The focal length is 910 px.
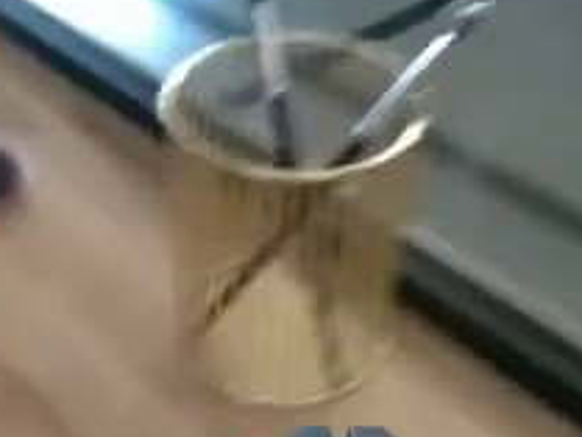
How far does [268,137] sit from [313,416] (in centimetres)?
9.8

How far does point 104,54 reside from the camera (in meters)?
0.463

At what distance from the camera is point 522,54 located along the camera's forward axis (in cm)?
221.2

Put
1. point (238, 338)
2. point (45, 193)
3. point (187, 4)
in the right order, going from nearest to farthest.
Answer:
point (238, 338), point (45, 193), point (187, 4)

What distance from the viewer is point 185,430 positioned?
0.307 meters

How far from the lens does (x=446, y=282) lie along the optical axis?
34.7 centimetres

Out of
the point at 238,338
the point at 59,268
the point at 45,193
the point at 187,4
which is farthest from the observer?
the point at 187,4

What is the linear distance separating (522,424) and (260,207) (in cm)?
12.8

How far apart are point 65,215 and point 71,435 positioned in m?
0.118

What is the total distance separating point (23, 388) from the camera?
31.7 cm

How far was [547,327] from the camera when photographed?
32.8 cm

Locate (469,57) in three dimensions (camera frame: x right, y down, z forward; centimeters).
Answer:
(41.8, -37.5, 219.4)

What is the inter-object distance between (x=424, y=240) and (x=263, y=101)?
0.094 meters

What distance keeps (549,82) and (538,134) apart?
22.3 cm

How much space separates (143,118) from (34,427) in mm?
179

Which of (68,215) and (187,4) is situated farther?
(187,4)

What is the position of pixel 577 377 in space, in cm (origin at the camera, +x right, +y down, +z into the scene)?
(10.1, 5.6, 31.6)

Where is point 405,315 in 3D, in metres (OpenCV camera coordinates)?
(0.044, 0.038, 0.353)

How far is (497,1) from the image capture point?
241.7cm

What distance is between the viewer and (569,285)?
1.611 meters

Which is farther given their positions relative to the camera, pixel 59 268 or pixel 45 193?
pixel 45 193

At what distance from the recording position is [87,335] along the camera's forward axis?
0.338 meters
